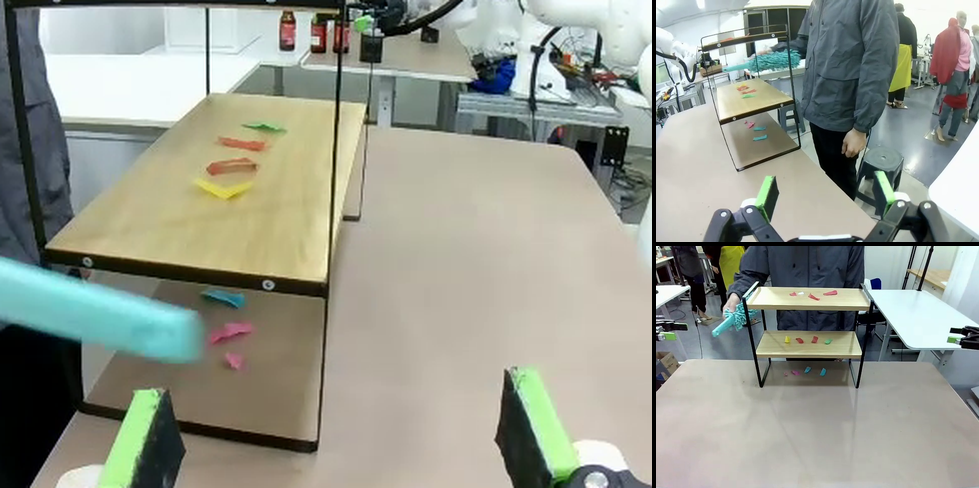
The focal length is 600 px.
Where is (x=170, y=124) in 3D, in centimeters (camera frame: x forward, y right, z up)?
(114.8, -30.6, 23.6)

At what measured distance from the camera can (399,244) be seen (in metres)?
0.745

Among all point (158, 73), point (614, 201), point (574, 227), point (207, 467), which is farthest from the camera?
point (614, 201)

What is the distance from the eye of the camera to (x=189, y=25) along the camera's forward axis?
2088mm

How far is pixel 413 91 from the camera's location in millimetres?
3937

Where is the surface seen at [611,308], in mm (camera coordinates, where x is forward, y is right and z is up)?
(642, 328, -76)

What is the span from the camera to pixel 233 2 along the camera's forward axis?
0.980 ft

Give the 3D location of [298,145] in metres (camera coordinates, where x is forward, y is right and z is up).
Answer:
(0.574, -0.026, 0.095)

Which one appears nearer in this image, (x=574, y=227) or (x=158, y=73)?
(x=574, y=227)

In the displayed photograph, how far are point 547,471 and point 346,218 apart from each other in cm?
70.4

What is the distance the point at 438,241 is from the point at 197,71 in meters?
0.989

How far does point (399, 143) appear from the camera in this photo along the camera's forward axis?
1.061 meters

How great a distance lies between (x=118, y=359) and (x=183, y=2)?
0.354m

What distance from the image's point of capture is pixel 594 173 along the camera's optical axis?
2.120m

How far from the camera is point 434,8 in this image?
3.673 ft

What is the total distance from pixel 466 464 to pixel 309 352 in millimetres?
184

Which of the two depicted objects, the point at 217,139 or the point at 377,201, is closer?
the point at 217,139

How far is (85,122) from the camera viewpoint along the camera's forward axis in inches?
45.42

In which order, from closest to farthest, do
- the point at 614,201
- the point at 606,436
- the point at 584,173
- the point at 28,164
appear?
the point at 28,164, the point at 606,436, the point at 584,173, the point at 614,201

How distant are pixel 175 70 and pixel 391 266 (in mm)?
1062

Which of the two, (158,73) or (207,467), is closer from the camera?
(207,467)

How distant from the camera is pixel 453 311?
24.85 inches

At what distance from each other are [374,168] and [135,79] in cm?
79.6
